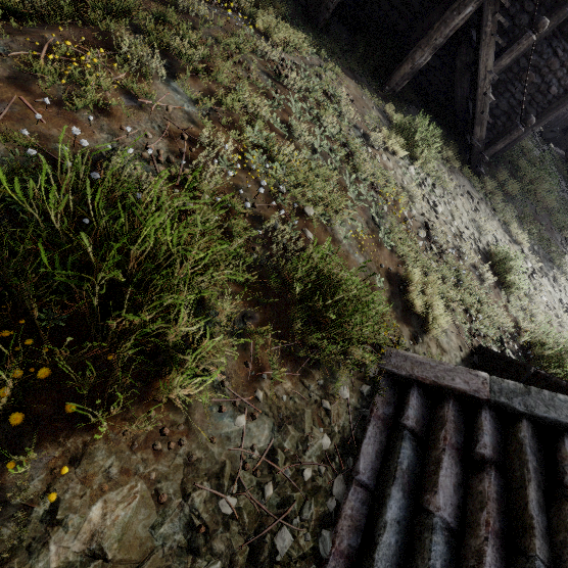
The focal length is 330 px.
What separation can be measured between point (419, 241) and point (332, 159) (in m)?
1.99

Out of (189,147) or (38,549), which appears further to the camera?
(189,147)

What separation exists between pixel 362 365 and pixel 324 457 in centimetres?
102

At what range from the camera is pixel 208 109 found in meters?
3.77

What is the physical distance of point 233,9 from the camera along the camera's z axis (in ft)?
18.2

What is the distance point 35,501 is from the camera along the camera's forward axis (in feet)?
5.55

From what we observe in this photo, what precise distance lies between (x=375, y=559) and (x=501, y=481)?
1241 millimetres

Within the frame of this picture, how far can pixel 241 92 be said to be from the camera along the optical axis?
13.3ft

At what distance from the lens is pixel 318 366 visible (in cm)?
304

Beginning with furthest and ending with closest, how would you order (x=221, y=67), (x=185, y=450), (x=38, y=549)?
(x=221, y=67)
(x=185, y=450)
(x=38, y=549)

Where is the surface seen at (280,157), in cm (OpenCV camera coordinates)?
(-3, -156, 399)

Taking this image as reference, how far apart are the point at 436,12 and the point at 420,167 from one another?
487 centimetres

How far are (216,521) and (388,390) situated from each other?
6.61ft

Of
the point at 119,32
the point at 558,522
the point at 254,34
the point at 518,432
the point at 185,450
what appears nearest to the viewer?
the point at 185,450

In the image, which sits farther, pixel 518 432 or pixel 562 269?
pixel 562 269

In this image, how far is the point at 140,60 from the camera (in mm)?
3443

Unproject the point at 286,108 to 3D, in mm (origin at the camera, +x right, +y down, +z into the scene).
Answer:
(53, -2612, 4802)

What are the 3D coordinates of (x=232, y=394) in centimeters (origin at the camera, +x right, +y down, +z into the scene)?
(-37, 82, 247)

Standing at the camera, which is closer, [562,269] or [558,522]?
[558,522]

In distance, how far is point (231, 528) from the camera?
6.89 feet

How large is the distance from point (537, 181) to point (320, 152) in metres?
11.0

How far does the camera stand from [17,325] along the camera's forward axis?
191cm

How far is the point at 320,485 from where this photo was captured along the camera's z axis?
8.37 ft
